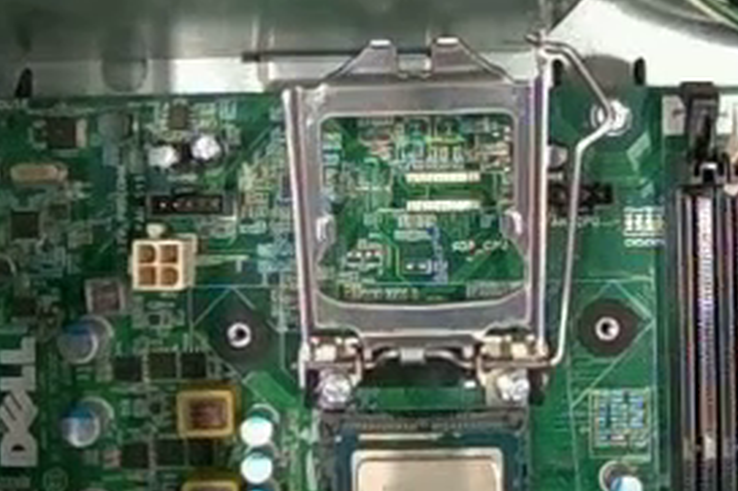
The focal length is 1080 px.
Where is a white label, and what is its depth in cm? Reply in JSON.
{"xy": [17, 451], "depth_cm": 22.0}
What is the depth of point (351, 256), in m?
0.220
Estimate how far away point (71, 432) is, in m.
0.211
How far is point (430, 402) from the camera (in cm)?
21.9
